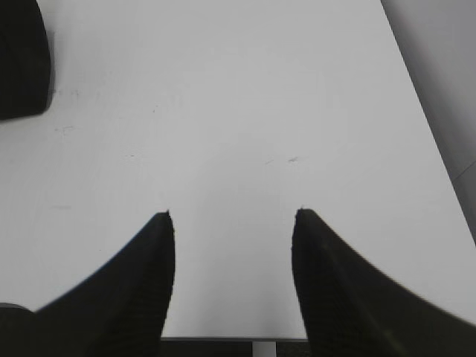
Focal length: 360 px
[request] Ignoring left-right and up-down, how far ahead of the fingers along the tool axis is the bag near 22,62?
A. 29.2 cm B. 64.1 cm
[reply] A.
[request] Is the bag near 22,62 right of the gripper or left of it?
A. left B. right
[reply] A.
